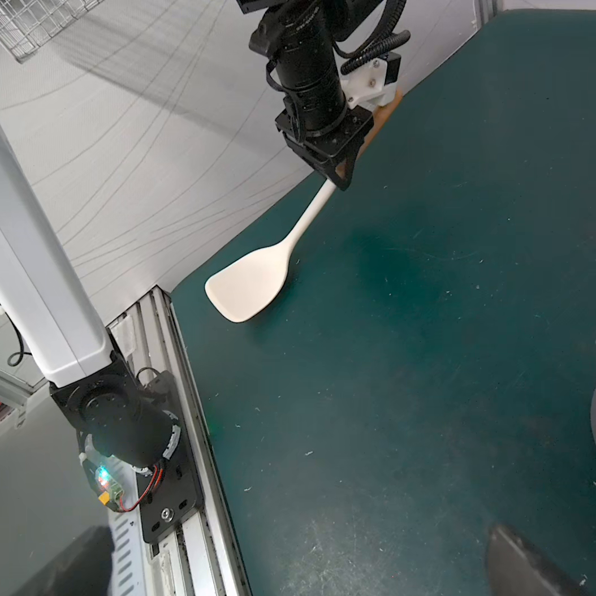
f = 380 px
Measured against the claw, the cream spatula seen at 248,287 lies left.
Projected onto the approach axis, the distance from the fingertips to the cream spatula seen at 248,287 comes to 428mm.
